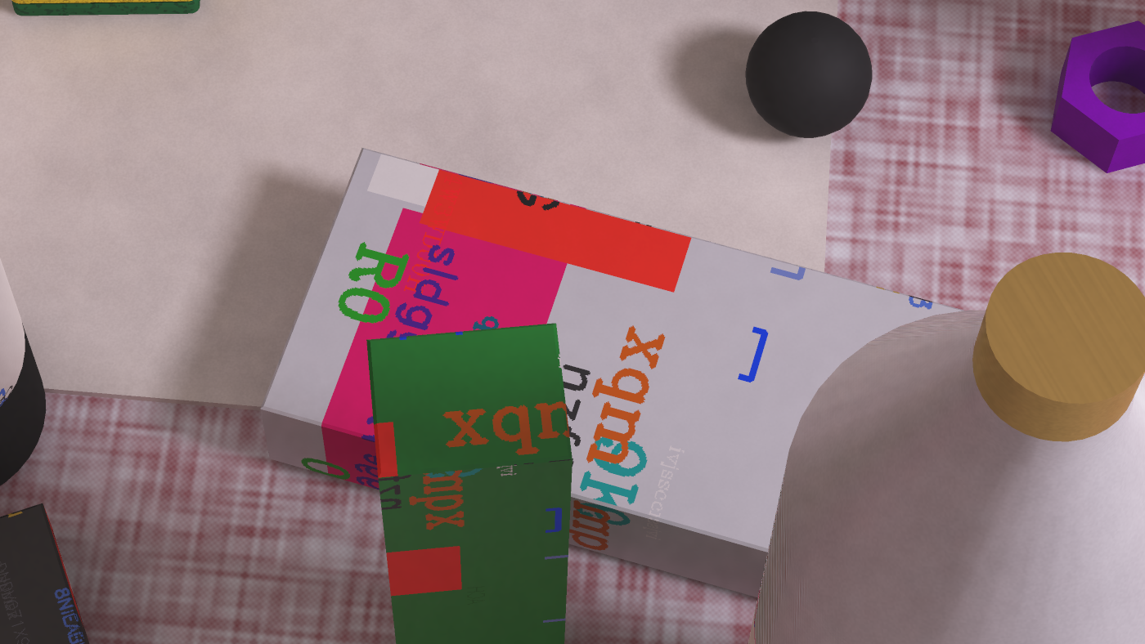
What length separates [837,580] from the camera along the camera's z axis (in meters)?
0.548

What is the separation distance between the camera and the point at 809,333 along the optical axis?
79.9cm

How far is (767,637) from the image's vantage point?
60.9 centimetres

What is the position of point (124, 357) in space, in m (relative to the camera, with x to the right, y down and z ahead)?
(-0.133, 0.011, 0.831)

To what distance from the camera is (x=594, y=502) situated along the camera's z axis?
774 millimetres

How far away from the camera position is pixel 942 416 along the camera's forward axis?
52.0 cm

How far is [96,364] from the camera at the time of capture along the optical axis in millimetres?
830

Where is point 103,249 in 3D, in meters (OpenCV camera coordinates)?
(-0.142, -0.022, 0.847)

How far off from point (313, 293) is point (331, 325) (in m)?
0.012

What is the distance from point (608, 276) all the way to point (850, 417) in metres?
0.261

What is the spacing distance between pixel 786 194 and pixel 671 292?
0.243ft

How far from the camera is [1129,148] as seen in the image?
858 mm

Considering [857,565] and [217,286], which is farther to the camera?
[217,286]

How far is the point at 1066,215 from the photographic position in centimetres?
86.2

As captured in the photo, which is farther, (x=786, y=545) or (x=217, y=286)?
(x=217, y=286)

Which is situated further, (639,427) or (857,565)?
(639,427)

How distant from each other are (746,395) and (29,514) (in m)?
0.203
